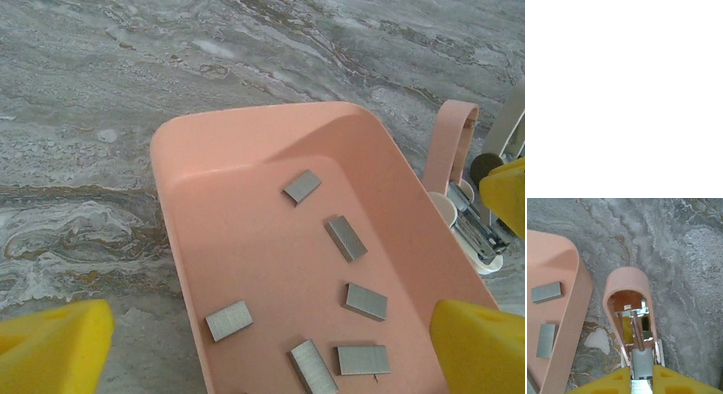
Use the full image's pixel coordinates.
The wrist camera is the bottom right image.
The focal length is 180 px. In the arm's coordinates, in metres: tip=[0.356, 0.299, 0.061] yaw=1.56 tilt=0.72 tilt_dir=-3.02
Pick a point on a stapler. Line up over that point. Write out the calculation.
Stapler: at (629, 321)
Going straight down, the gripper lands at: (645, 373)
Offset right in the image ≈ -0.006 m
Offset up in the image ≈ 0.028 m
Image right, in the arm's axes = (cos(yaw), sin(yaw)) = (cos(1.56), sin(1.56)) = (0.011, 1.000)
Image up, in the arm's axes = (-sin(yaw), cos(yaw)) = (-1.000, 0.011)
Move = offset right * image right + offset up * image up = -0.006 * (0.011, 1.000) + 0.028 * (-1.000, 0.011) = (-0.028, -0.006) m
Goal = tip + move = (0.356, 0.299) + (-0.028, -0.006) = (0.328, 0.293) m
Distance to move = sqrt((-0.028)^2 + (-0.006)^2) = 0.029 m
Lined up before moving (within 0.02 m)? 0.029 >= 0.02, so no
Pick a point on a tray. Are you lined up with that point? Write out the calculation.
Tray: at (576, 298)
Going straight down, the gripper lands at: (645, 373)
Offset right in the image ≈ -0.043 m
Offset up in the image ≈ 0.047 m
Image right, in the arm's axes = (cos(yaw), sin(yaw)) = (cos(1.56), sin(1.56)) = (0.011, 1.000)
Image up, in the arm's axes = (-sin(yaw), cos(yaw)) = (-1.000, 0.011)
Move = offset right * image right + offset up * image up = -0.043 * (0.011, 1.000) + 0.047 * (-1.000, 0.011) = (-0.047, -0.042) m
Goal = tip + move = (0.356, 0.299) + (-0.047, -0.042) = (0.309, 0.257) m
Distance to move = sqrt((-0.047)^2 + (-0.042)^2) = 0.063 m
Lined up (within 0.02 m)? 0.063 >= 0.02, so no
